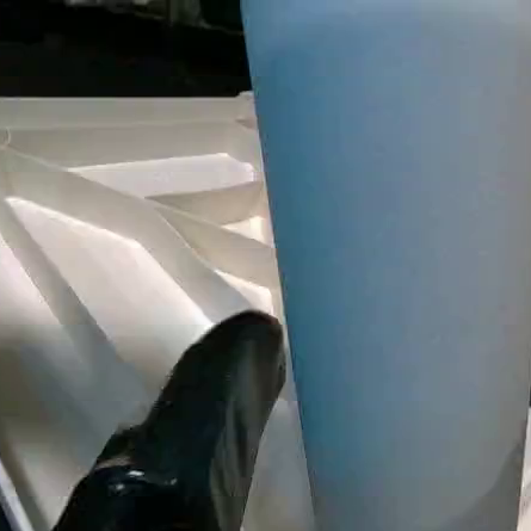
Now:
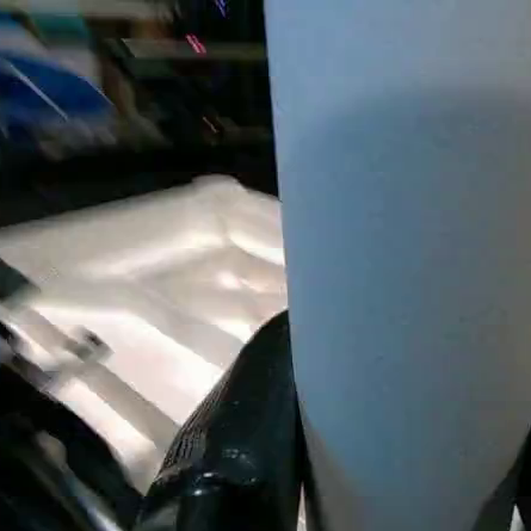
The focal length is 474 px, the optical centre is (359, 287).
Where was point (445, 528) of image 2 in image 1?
out of view
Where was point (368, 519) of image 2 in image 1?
out of view
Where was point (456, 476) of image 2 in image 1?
out of view
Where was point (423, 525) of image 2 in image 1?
out of view
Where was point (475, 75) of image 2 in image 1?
out of view
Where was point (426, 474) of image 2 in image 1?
out of view
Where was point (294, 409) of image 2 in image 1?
on the gripper
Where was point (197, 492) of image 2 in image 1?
on the gripper
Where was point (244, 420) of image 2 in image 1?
on the gripper
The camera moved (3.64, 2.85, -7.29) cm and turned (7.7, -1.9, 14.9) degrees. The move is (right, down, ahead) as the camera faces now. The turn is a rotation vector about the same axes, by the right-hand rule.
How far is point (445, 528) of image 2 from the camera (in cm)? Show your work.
Match in image 1: out of view, so can't triangulate
Depth by eye ≈ 6.8 cm
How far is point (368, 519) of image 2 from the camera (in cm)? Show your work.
Match in image 1: out of view, so can't triangulate
Depth by eye ≈ 6.8 cm
